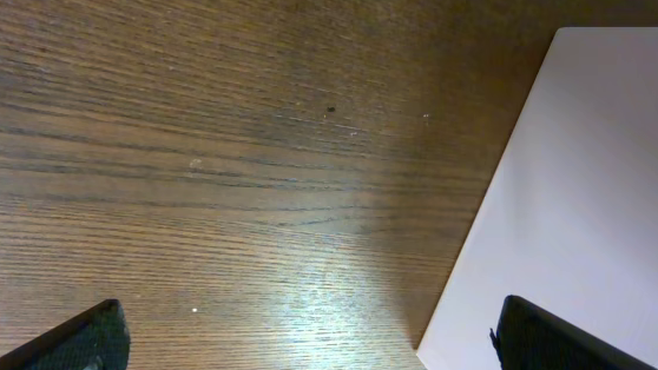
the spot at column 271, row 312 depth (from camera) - 7.0 inches
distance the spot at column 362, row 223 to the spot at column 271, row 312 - 2.3 inches
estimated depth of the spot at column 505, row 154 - 7.8 inches
